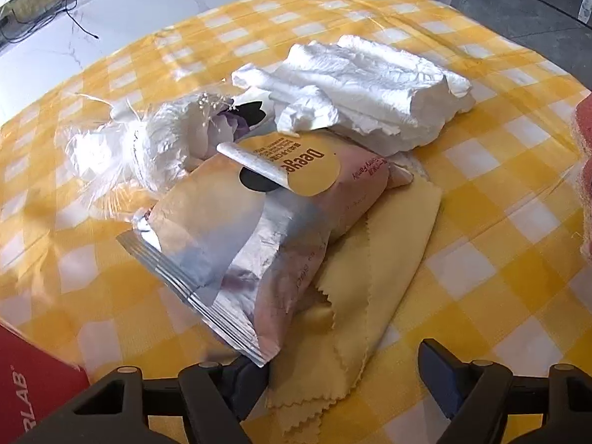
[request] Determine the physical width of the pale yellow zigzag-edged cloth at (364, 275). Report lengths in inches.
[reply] 1.4
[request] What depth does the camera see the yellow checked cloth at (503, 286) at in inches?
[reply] 6.8
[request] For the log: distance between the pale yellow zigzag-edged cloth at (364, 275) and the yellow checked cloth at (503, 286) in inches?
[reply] 2.8
